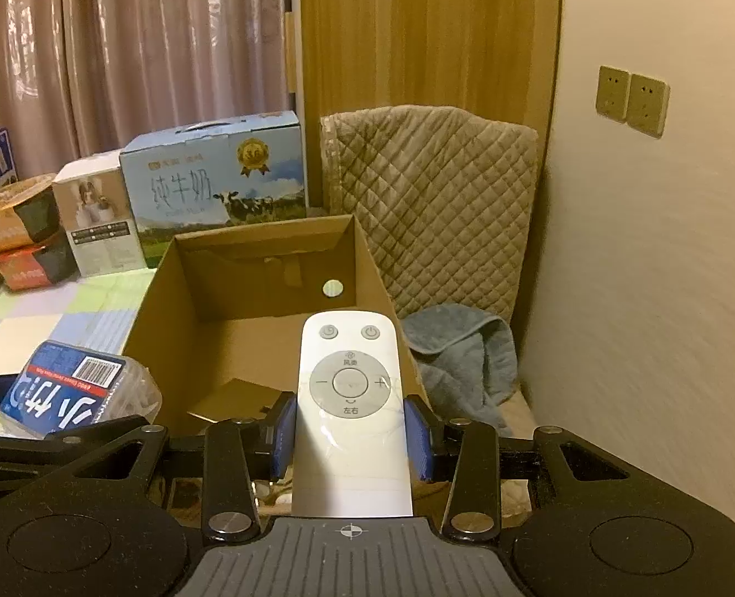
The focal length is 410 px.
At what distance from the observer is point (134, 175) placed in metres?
0.513

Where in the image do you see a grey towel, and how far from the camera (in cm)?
(462, 359), 75.9 cm

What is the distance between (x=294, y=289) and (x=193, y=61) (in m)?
1.229

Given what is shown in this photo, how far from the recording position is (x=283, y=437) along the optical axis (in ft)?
0.337

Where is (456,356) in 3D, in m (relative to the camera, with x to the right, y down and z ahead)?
(0.167, 0.109, 0.761)

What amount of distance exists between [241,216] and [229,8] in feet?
3.496

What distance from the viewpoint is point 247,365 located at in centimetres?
44.2

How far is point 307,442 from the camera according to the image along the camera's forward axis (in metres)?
0.125

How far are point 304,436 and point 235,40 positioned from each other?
4.935ft

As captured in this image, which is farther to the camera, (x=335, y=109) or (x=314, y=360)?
(x=335, y=109)

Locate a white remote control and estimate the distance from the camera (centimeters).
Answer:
(348,408), 13.4 centimeters

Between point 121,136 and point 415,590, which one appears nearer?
point 415,590

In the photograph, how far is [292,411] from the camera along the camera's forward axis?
0.419 feet

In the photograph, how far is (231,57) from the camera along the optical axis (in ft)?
4.016

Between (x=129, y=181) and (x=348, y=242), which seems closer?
(x=348, y=242)

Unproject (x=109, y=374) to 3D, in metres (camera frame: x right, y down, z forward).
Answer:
(-0.109, 0.032, 0.147)

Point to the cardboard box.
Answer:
(185,281)

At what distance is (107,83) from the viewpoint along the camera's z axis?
1.138 meters

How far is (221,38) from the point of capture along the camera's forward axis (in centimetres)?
115.9

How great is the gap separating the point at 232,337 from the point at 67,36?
1.445m
